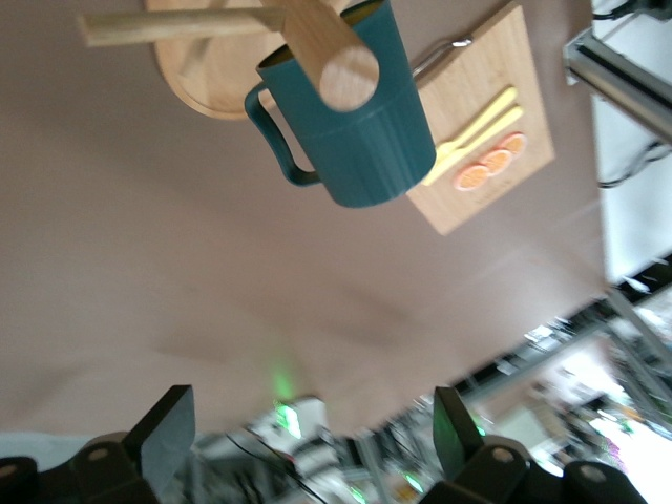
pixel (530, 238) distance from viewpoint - 958 mm
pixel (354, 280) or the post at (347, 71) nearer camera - the post at (347, 71)
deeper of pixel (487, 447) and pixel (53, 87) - pixel (53, 87)
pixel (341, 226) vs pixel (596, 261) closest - pixel (341, 226)
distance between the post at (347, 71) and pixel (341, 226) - 527 mm
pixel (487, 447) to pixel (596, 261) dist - 1358 mm
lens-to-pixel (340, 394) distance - 1296 mm
